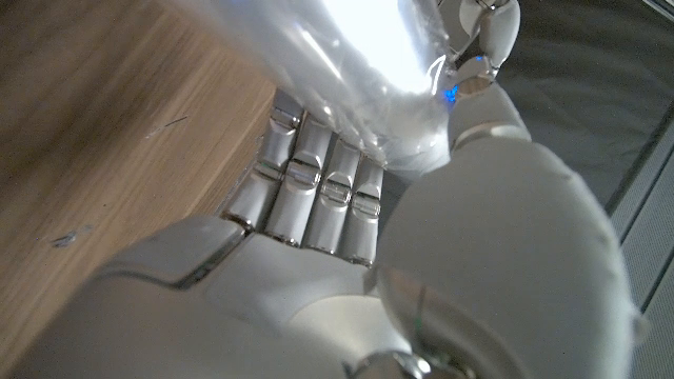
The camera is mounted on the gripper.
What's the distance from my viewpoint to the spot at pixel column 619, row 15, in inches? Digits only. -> 29.0
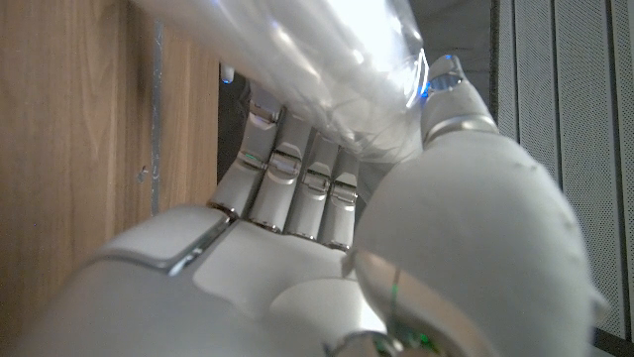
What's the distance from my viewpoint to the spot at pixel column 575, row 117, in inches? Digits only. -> 39.7
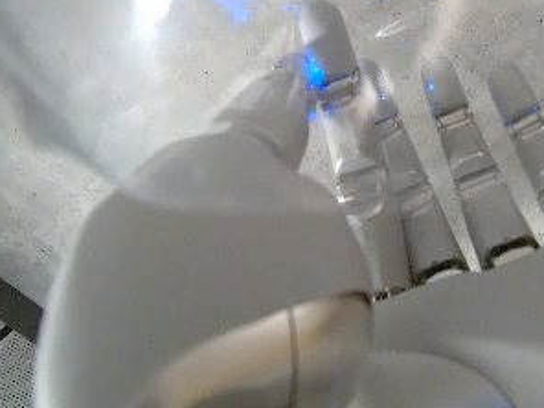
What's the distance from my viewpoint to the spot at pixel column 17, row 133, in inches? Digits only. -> 44.0
